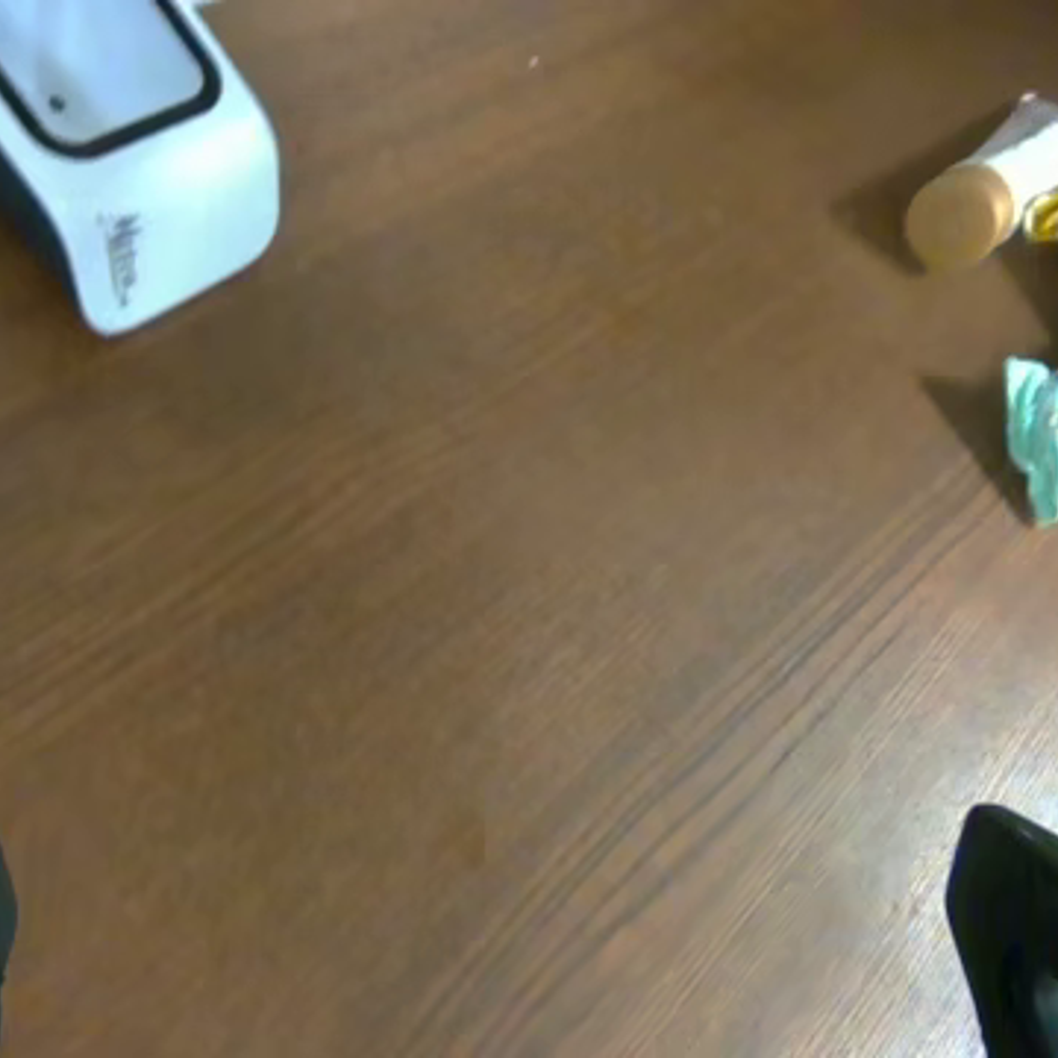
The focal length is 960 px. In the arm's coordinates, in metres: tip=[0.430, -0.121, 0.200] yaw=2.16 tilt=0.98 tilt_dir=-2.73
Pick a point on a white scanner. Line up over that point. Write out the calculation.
White scanner: at (83, 101)
Spot straight below the gripper: (297, 983)
Gap right in the image ≈ -0.100 m
Gap up in the image ≈ 0.253 m
Image right, in the arm's axes = (cos(yaw), sin(yaw)) = (cos(2.16), sin(2.16)) = (-0.556, 0.831)
Image up, in the arm's axes = (-sin(yaw), cos(yaw)) = (-0.831, -0.556)
Move = gap right · image right + gap up · image up = -0.100 · (-0.556, 0.831) + 0.253 · (-0.831, -0.556) = (-0.155, -0.224) m
Target = tip + move = (0.430, -0.121) + (-0.155, -0.224) = (0.275, -0.345) m
Distance to move = √((-0.155)² + (-0.224)²) = 0.272 m
Lined up to begin with (within 0.02 m)? 0.272 ≥ 0.02, so no
